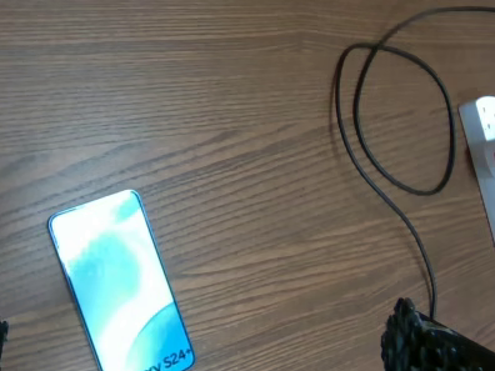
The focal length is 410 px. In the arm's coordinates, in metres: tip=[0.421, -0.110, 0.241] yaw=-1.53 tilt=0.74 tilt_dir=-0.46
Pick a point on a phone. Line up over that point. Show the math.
Phone: pixel (101, 232)
Going straight down, the gripper lands at: (69, 277)
Error right in the image ≈ 0.022 m
Error up in the image ≈ 0.035 m
Image right, in the arm's axes = (cos(yaw), sin(yaw)) = (cos(-1.53), sin(-1.53)) = (0.041, -0.999)
Image up, in the arm's axes = (-sin(yaw), cos(yaw)) = (0.999, 0.041)
Move = error right × image right + error up × image up = 0.022 × (0.041, -0.999) + 0.035 × (0.999, 0.041) = (0.036, -0.021) m
Target = tip + move = (0.421, -0.110) + (0.036, -0.021) = (0.457, -0.131) m
Distance to move = √(0.036² + (-0.021)²) = 0.042 m
Lined up to begin with (within 0.02 m)? 0.042 ≥ 0.02, so no
